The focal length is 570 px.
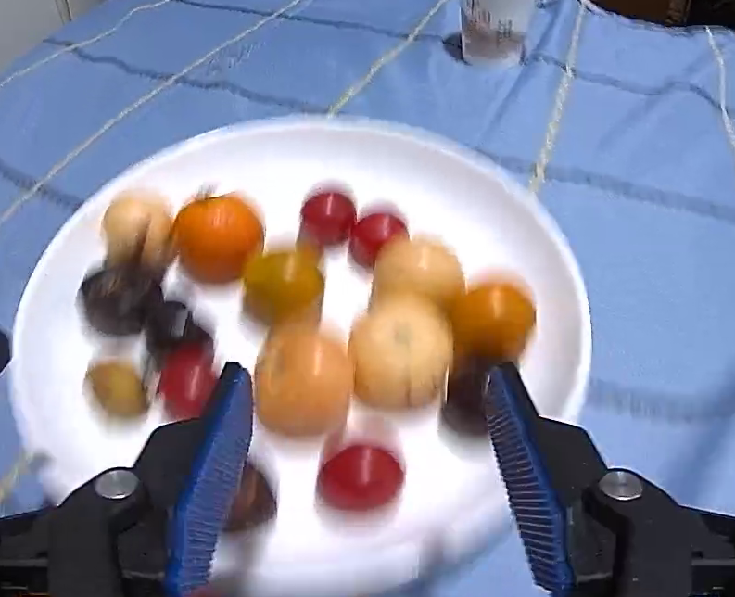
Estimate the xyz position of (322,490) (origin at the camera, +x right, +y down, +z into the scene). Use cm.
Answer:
(-1.6, 6.9, 19.6)

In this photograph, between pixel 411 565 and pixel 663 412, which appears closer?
pixel 411 565

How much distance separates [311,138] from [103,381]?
0.182 m

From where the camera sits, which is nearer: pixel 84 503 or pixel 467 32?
pixel 84 503

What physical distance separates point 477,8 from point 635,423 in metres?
0.343

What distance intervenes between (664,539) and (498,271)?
0.212 meters

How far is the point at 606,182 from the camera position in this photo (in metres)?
0.348

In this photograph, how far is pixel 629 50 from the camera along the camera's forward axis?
483 mm

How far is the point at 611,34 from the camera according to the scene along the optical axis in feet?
1.659

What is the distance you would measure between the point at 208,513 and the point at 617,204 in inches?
12.62

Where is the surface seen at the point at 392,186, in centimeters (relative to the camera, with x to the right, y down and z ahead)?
(1.4, -6.1, 31.2)

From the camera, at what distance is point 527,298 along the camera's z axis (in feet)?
0.750

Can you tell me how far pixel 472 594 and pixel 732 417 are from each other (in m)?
0.138

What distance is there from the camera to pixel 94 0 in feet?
4.492

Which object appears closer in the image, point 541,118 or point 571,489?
point 571,489

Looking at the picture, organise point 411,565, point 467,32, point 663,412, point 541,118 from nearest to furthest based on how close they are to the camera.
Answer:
point 411,565 < point 663,412 < point 541,118 < point 467,32

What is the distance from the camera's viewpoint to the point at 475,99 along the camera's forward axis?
420 mm

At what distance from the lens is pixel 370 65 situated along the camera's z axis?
45.8cm

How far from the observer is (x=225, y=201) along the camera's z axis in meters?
0.262

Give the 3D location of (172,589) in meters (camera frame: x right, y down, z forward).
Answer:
(-0.026, 0.040, 0.067)

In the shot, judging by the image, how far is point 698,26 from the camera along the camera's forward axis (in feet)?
3.202

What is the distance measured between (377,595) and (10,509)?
15.8 centimetres

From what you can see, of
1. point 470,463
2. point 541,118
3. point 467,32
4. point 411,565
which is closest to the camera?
point 411,565
